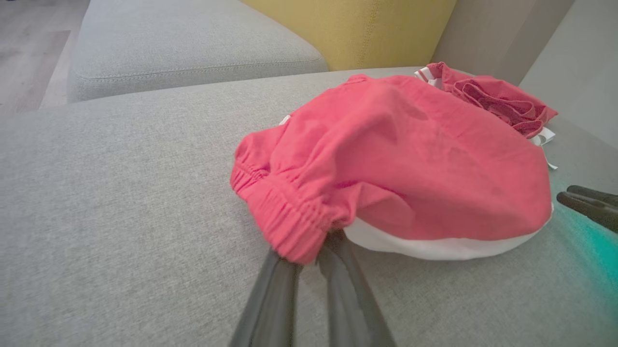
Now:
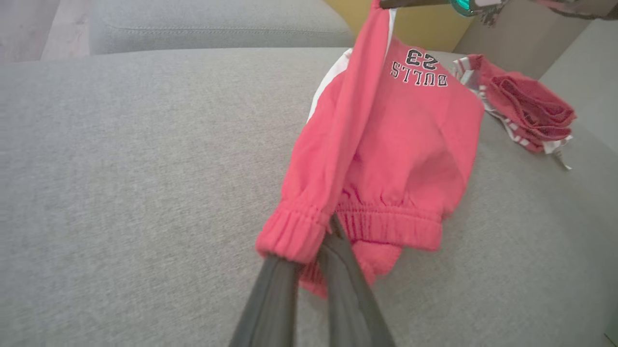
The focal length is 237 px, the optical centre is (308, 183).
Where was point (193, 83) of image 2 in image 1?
[137, 122]
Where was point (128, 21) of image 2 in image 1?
[99, 71]
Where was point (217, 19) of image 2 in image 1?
[186, 61]
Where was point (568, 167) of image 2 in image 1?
[553, 167]
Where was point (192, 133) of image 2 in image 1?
[123, 173]
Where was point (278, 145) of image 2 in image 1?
[212, 177]
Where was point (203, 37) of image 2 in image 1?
[172, 79]
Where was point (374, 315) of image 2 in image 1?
on the gripper
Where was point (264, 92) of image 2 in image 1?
[210, 124]
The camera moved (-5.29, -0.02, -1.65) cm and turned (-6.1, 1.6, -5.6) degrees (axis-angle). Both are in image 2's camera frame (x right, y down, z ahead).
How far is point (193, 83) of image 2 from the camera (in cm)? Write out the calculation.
In image 1: (137, 122)
Lens distortion: small
Without the rotation = (137, 122) rotated by (6.1, -1.6, 5.6) degrees = (128, 75)
Parallax in x = 128 - 193 = -65 px
Pixels from centre = 128 - 308 = -180 px
Depth = (focal length × move right - pixels from centre × move ahead) / parallax = (237 × (-5.29) - (-180) × (-1.65)) / (-65) = (-1253.73 - 297) / (-65) = -1550.73 / (-65) = 23.9 cm
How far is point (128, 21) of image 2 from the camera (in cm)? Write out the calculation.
In image 1: (99, 71)
Lens distortion: too large to triangulate
Estimated depth ≈ 37.6 cm
